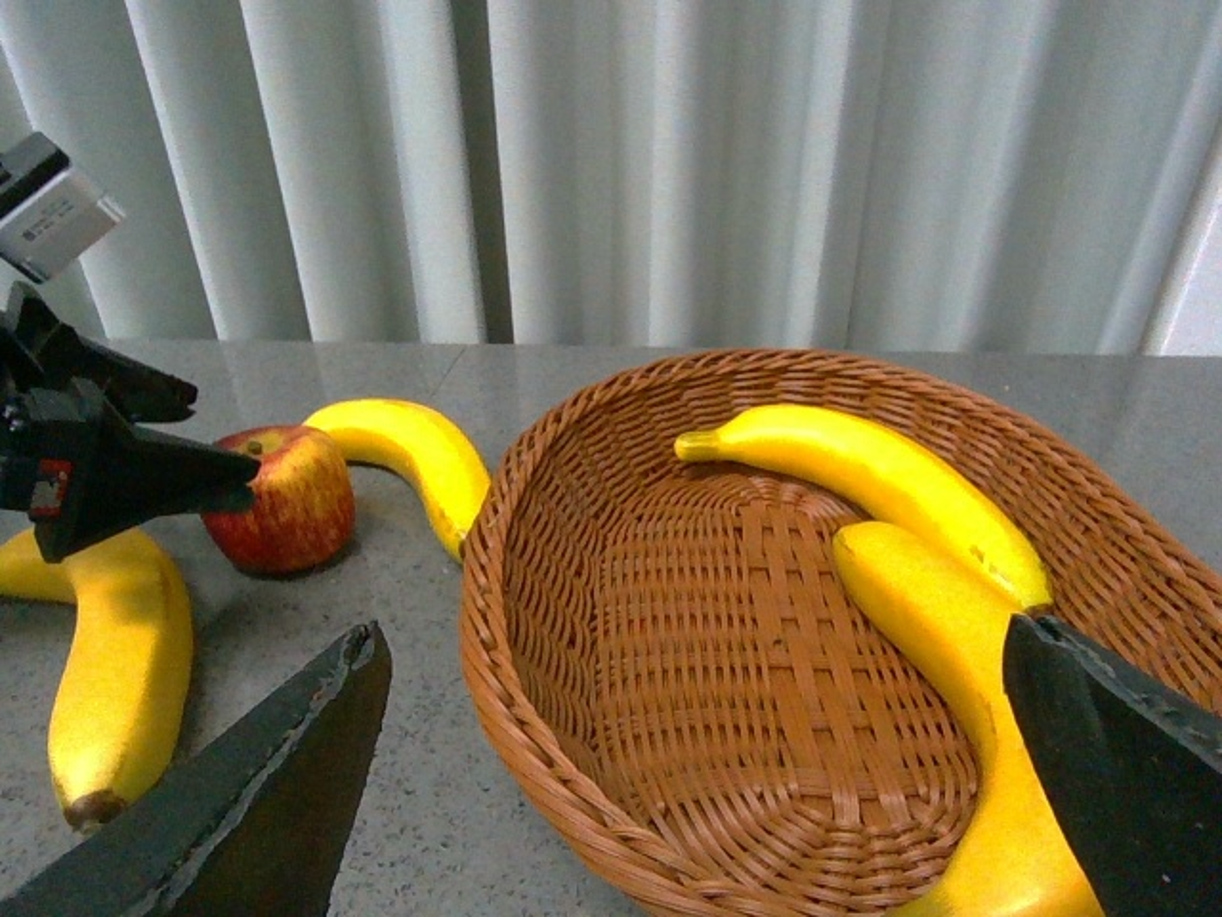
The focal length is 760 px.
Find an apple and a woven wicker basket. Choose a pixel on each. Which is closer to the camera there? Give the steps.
Apple: pixel (298, 524), depth ≈ 35.5 cm
Woven wicker basket: pixel (728, 744), depth ≈ 27.1 cm
Compare the depths: 27.1 < 35.5
Closer to the camera: woven wicker basket
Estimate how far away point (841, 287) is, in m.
0.631
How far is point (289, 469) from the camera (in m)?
0.352
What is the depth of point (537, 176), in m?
0.586
